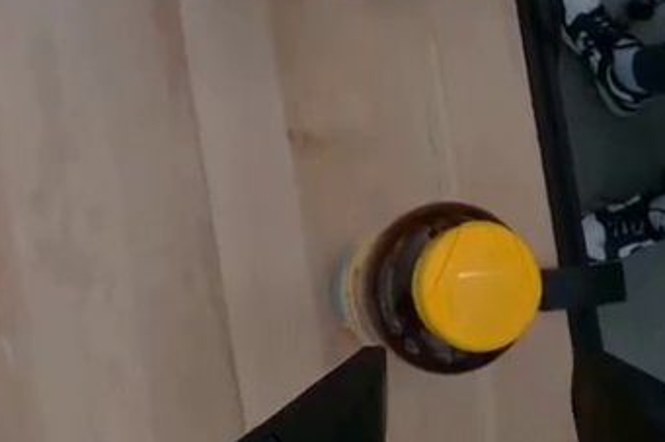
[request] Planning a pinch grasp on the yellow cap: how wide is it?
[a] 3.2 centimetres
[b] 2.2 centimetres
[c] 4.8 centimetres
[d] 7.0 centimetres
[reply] c
